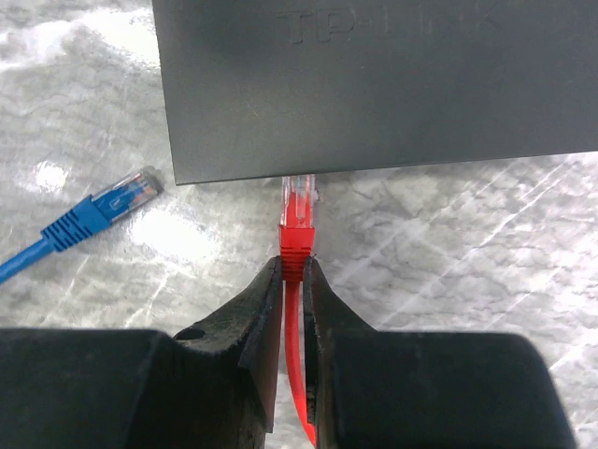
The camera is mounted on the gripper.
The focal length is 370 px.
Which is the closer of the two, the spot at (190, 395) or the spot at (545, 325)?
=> spot at (190, 395)
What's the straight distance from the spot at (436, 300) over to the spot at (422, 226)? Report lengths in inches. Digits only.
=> 1.4
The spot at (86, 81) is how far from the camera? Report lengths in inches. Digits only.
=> 5.7
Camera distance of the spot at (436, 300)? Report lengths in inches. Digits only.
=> 6.6
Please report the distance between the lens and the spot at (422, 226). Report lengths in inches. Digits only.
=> 6.4
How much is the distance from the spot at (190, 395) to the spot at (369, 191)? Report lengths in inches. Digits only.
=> 5.1
